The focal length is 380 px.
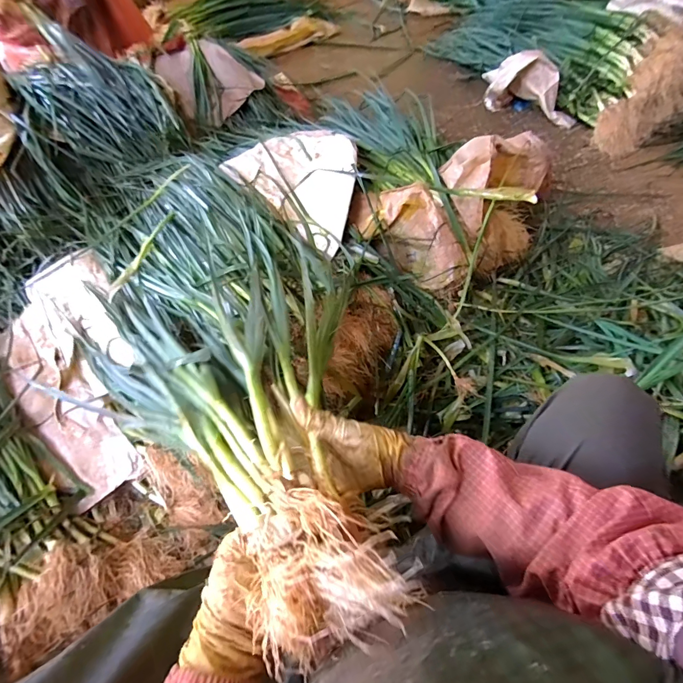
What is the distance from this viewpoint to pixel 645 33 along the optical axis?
121.0cm

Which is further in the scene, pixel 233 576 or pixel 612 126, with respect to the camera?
pixel 612 126

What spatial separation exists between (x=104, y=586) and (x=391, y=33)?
2225 mm

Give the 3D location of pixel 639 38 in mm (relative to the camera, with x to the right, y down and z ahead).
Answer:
(958, -975, 1218)

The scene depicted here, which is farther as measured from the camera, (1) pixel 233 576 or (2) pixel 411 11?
(2) pixel 411 11

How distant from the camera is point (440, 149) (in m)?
1.031

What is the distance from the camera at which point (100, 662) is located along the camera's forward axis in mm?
337

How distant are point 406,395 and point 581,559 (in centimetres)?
49.5

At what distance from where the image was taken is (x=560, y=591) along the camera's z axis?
0.297 metres

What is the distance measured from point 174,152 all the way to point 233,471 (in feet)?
3.353

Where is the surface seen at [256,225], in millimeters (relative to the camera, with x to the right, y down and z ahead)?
(-180, -246, 802)

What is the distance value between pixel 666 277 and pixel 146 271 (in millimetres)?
1250

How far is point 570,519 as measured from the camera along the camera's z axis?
0.999 ft

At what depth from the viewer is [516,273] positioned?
0.943 m

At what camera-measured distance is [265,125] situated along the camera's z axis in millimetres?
1195

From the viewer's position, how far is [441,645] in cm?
22.6

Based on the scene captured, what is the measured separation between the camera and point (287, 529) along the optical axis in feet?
0.949

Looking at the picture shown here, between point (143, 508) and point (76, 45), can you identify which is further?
point (76, 45)

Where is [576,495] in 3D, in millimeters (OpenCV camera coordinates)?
(197, 129, 318)

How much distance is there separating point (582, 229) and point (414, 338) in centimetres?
65.3

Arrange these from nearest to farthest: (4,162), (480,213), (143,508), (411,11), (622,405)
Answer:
(622,405) → (143,508) → (480,213) → (4,162) → (411,11)

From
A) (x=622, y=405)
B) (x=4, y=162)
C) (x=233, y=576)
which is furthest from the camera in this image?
(x=4, y=162)

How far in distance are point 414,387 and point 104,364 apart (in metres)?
0.605
